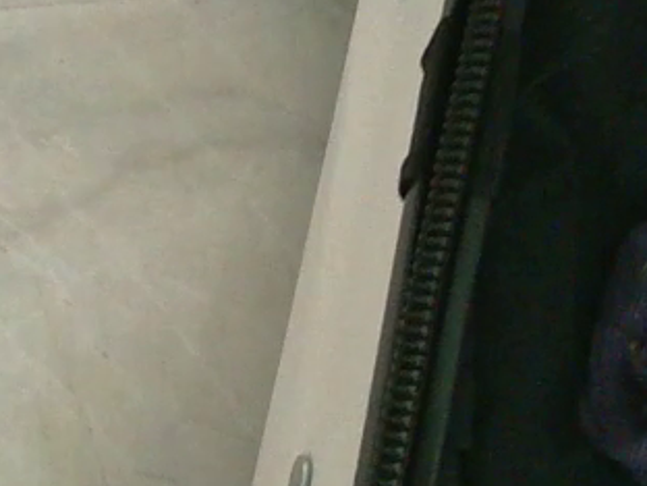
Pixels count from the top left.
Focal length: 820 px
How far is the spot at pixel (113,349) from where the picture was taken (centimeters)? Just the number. 20.8
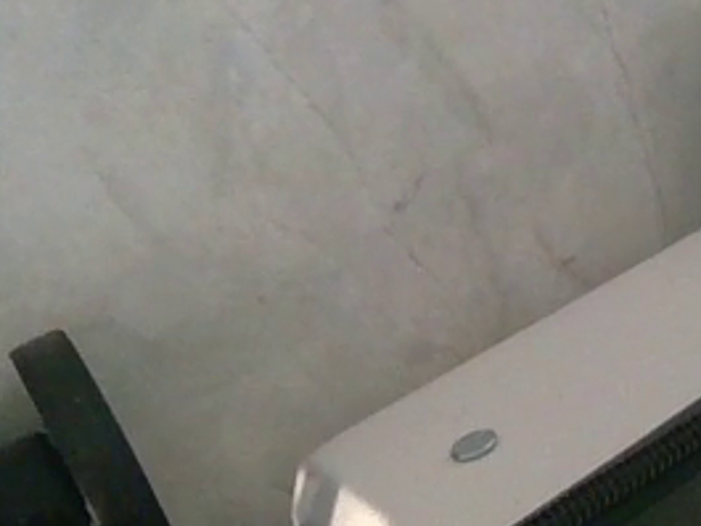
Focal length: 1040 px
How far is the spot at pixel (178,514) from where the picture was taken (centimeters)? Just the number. 25.6
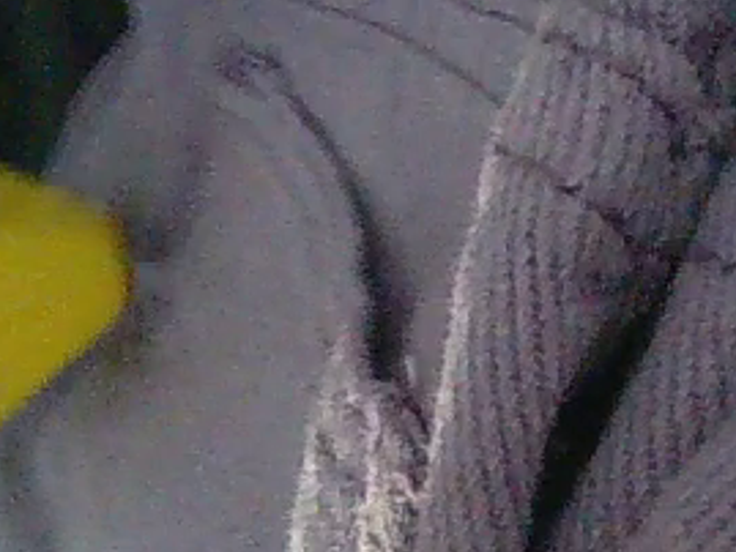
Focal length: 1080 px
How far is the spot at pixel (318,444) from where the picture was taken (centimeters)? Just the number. 14.8
